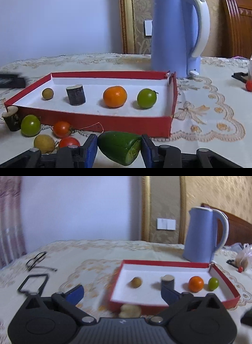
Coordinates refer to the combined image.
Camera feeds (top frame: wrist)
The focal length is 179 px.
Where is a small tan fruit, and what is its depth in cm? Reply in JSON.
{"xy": [47, 93], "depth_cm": 37.1}
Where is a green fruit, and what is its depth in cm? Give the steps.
Location: (146, 98)
Endpoints: (144, 108), (148, 88)
Apparent size = sqrt((148 - 144)^2 + (108 - 88)^2) = 20 px
True size: about 3.6 cm
Depth = focal length * true size / apparent size = 179 * 3.6 / 20 = 32.2 cm
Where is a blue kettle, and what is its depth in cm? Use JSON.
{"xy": [178, 34], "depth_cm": 41.2}
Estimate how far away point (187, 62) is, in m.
0.43
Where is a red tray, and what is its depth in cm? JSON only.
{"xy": [97, 121], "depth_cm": 25.0}
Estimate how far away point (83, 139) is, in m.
0.25
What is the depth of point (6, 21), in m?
1.01
